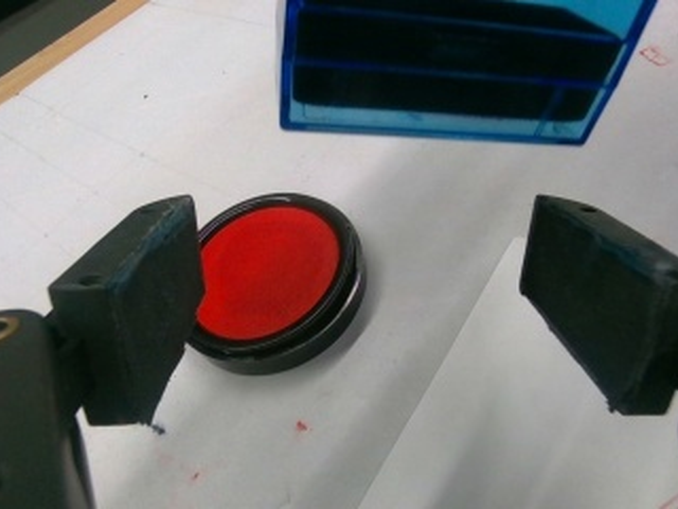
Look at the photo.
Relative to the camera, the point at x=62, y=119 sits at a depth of 0.280 metres.
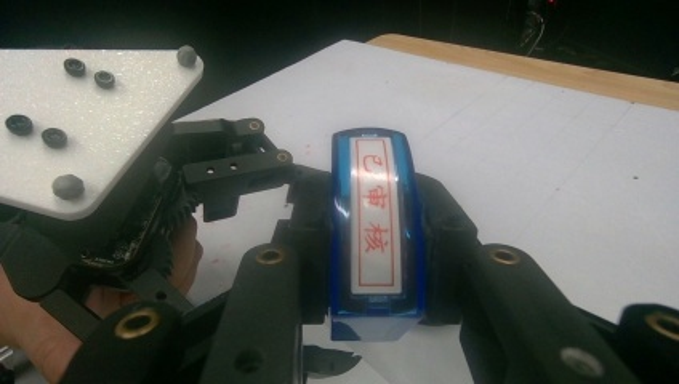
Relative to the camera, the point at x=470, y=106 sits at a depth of 0.358 metres.
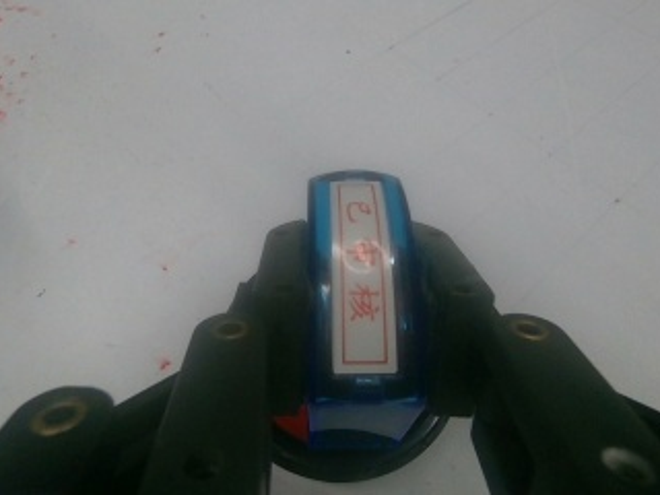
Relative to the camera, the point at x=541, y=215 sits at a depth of 0.168 metres.
